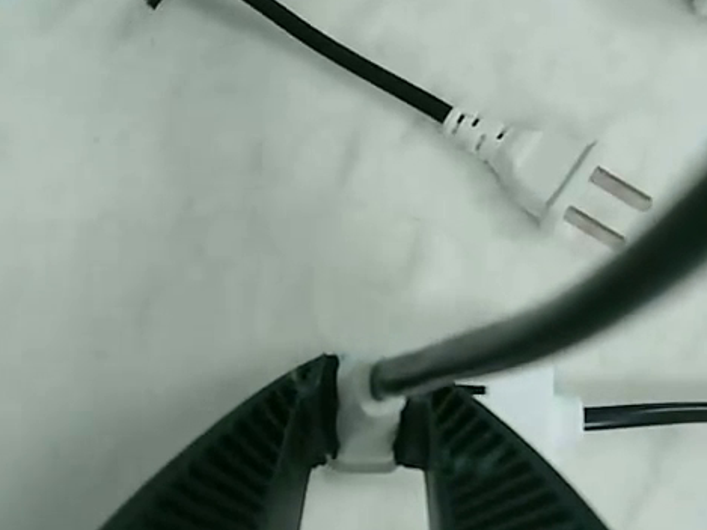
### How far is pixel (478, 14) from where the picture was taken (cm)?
17.9cm

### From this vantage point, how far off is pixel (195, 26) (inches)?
7.2in

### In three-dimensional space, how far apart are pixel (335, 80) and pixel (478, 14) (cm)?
4.2cm

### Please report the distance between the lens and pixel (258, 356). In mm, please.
162mm

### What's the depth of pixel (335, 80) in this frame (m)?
0.177m

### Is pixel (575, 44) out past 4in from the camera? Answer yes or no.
yes

